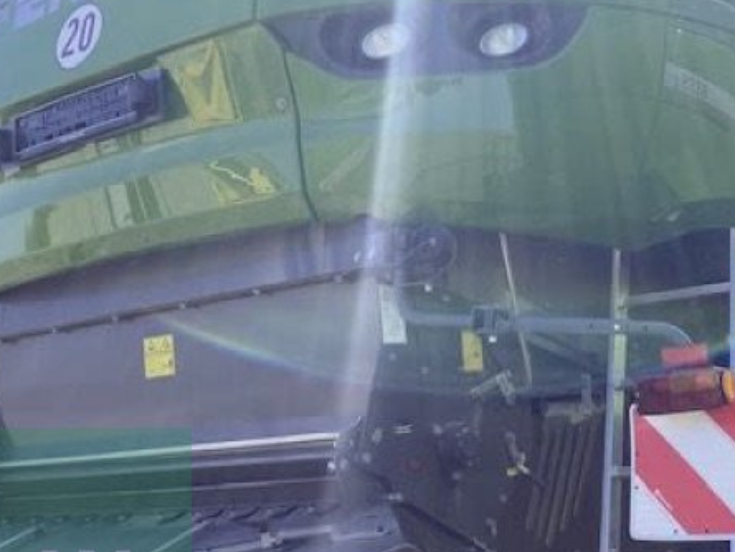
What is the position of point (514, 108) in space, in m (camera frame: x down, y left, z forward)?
(-0.42, -0.37, 2.81)

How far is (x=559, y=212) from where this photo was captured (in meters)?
2.93

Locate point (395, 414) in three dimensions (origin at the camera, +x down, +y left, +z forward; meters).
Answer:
(0.34, -0.07, 2.78)

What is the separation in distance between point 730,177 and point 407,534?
122 cm

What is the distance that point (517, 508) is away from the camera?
3.05 m

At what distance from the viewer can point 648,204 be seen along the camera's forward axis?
2882 millimetres

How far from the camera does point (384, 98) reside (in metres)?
2.87

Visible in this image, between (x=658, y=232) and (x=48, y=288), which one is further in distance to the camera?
(x=48, y=288)

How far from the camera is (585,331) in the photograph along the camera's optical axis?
109 inches

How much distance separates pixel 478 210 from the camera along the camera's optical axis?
2.91 meters

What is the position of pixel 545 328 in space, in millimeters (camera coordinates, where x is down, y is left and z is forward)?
(129, -444, 2785)

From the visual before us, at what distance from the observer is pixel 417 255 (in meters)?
2.81

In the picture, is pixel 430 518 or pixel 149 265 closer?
pixel 430 518

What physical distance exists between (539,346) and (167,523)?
1.08 m

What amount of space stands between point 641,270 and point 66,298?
5.84ft

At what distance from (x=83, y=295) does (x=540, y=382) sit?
1458 millimetres

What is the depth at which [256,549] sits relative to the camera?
2.55 metres

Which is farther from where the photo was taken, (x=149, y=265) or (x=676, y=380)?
(x=149, y=265)

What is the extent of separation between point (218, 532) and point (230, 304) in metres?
0.69

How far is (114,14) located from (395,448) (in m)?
1.52

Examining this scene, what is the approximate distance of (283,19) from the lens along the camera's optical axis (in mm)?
2955
